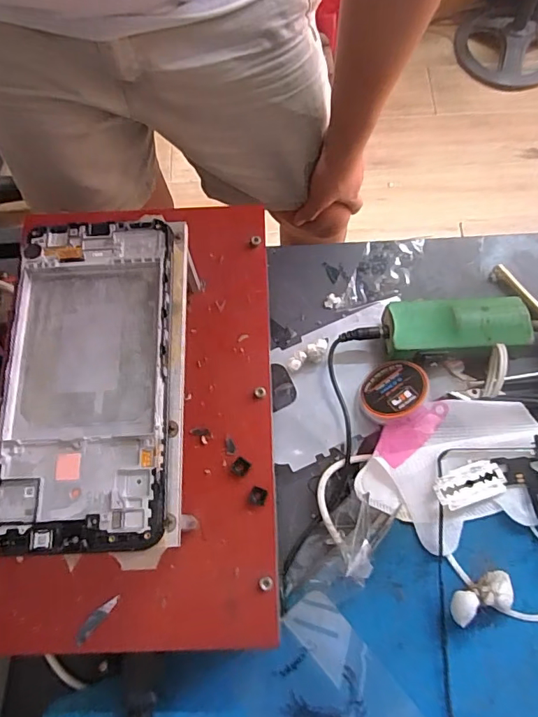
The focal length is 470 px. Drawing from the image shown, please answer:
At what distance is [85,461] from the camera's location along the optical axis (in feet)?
0.670

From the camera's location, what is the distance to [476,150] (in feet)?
4.565

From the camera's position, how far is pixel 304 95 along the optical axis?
55.1 cm

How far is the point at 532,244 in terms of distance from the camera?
15.20 inches

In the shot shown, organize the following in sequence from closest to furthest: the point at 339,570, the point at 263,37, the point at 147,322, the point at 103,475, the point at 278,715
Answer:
the point at 103,475
the point at 147,322
the point at 278,715
the point at 339,570
the point at 263,37

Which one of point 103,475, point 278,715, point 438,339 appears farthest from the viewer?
point 438,339

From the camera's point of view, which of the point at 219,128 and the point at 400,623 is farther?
the point at 219,128

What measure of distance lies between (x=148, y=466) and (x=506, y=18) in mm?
1774

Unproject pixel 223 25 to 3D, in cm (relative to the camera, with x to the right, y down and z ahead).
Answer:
(-4.3, -31.8, 46.0)

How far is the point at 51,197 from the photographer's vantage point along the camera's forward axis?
2.055 feet

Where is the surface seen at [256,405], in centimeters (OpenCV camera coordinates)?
(-0.7, 2.7, 27.0)

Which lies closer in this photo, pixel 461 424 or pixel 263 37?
pixel 461 424

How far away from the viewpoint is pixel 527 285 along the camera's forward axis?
37.4 cm

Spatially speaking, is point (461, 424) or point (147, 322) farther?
point (461, 424)

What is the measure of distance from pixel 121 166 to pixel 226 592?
0.535 metres

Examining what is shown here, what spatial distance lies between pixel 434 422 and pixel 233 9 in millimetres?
427

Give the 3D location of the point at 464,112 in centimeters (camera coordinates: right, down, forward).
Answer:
(59.4, -74.3, 145.3)

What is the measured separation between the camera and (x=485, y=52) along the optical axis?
4.924ft

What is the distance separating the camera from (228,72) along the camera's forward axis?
1.663ft

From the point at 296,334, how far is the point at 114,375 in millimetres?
180

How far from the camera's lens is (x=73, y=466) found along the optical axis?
20.4cm

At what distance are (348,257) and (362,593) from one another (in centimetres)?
25.3

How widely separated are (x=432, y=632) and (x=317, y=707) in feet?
0.246
